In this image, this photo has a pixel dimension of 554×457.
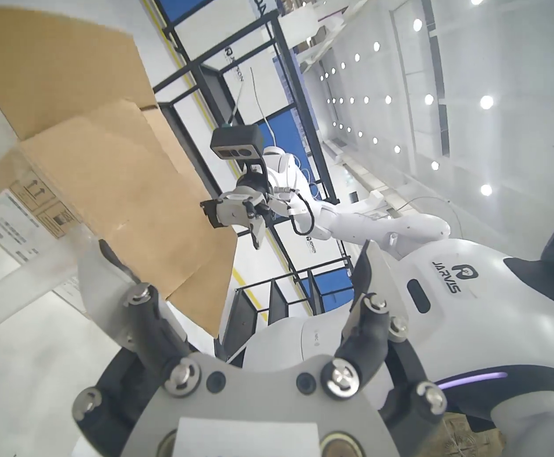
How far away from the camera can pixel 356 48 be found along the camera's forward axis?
5009 millimetres

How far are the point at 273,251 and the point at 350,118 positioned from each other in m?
4.60

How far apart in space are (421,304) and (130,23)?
2963 mm

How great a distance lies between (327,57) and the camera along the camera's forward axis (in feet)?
17.41

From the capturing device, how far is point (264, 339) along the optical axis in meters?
0.55

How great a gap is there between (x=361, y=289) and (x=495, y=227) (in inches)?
232.10

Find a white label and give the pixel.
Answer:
(19,227)

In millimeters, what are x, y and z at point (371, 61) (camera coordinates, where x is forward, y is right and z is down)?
(4863, 2171, -3832)

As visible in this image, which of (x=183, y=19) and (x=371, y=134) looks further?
(x=371, y=134)

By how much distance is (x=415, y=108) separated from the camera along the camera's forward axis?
4548 mm

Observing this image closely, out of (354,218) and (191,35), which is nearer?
(354,218)

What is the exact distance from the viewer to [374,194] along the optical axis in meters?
5.64

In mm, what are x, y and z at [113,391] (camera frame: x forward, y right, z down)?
(62, -55, 55)

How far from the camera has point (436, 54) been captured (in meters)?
3.67

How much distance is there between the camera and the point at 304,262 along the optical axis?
405.0cm

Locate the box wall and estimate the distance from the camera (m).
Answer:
[116,183], 0.252 m

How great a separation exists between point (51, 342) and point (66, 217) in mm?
193

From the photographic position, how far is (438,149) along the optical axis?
4.56 m

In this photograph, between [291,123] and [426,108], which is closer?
[291,123]
